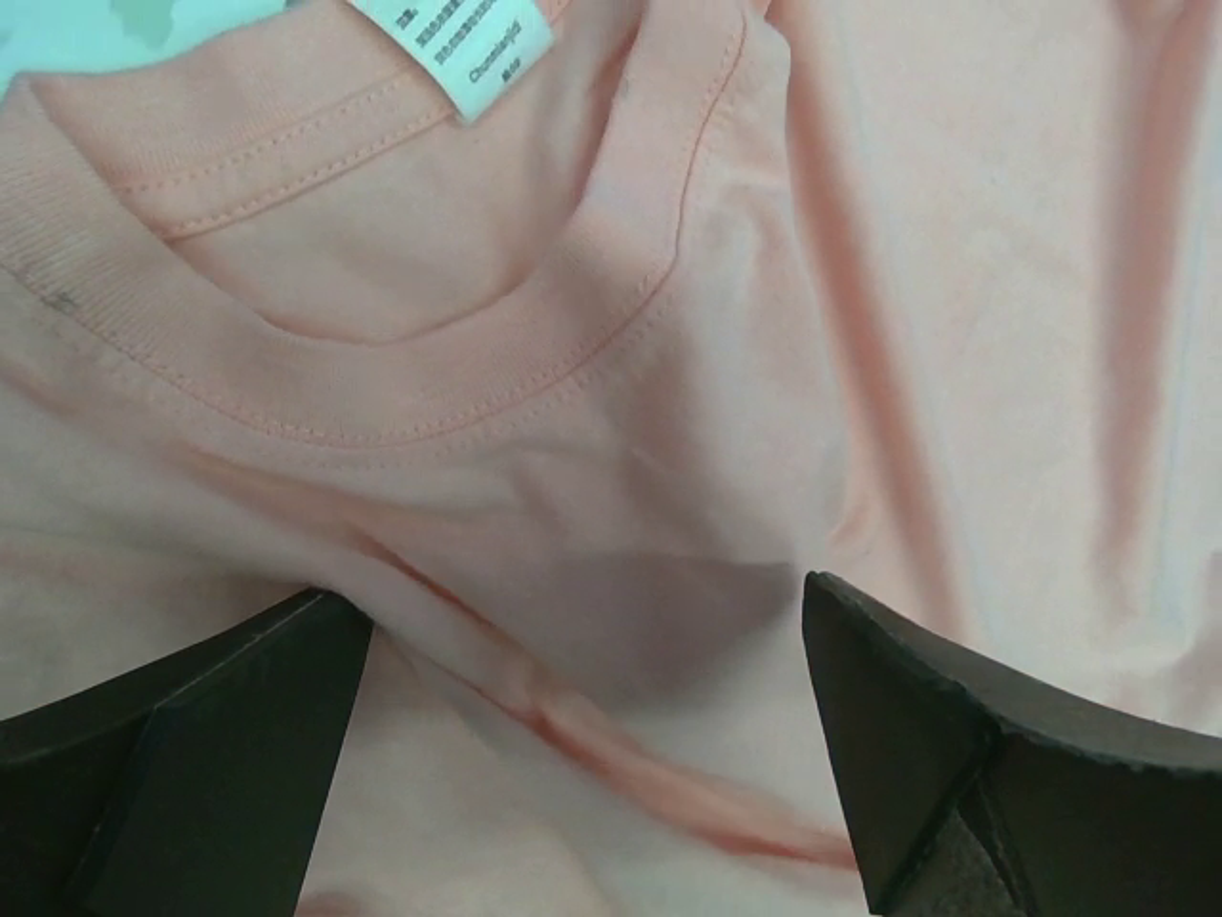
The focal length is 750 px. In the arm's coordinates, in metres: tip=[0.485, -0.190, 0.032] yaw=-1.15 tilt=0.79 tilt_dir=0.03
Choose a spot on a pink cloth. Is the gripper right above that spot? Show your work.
Pink cloth: pixel (787, 287)
Going straight down, the gripper lands at: (582, 587)
Offset right in the image: about 0.044 m
Offset up in the image: about 0.061 m
Image right, in the arm's axes = (cos(yaw), sin(yaw)) = (cos(-1.15), sin(-1.15)) = (0.408, -0.913)
Image up, in the arm's axes = (-sin(yaw), cos(yaw)) = (0.913, 0.408)
Move = offset right * image right + offset up * image up = 0.044 * (0.408, -0.913) + 0.061 * (0.913, 0.408) = (0.074, -0.015) m
New position = tip + move = (0.485, -0.190) + (0.074, -0.015) = (0.559, -0.205) m
Length of the move = sqrt(0.074^2 + (-0.015)^2) = 0.076 m
Lined up (within 0.02 m)? 0.076 >= 0.02, so no
